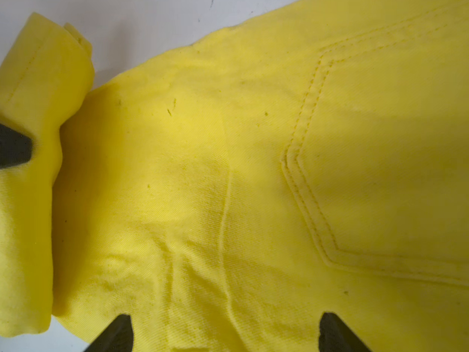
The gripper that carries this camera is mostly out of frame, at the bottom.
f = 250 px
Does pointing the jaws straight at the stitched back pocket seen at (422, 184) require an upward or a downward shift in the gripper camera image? up
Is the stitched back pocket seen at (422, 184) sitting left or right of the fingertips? right
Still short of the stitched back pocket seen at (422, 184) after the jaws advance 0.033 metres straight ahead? Yes
